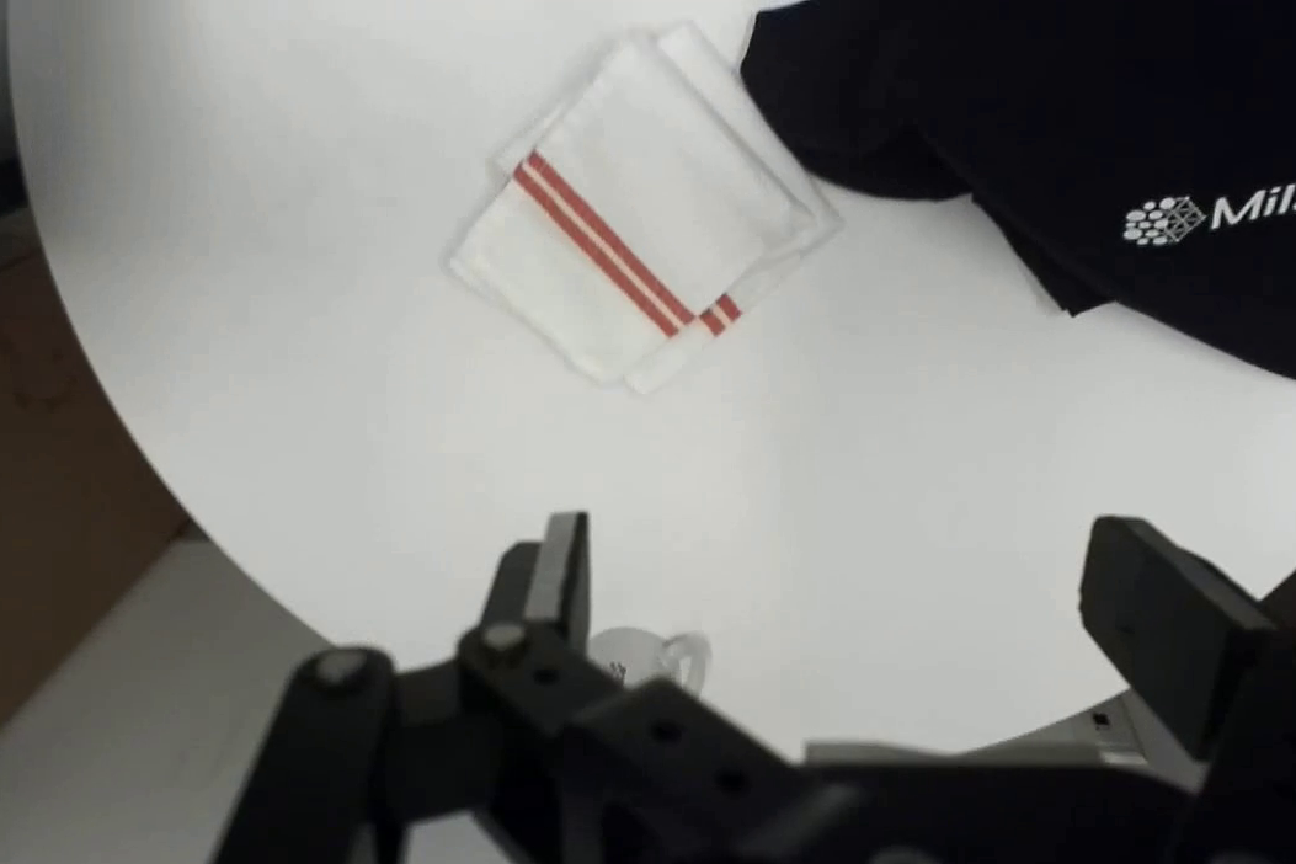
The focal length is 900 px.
| the folded white towel at <664, 185> - width | 7.3 inches. |
| measured depth of the folded white towel at <664, 185> | 19.9 inches. |
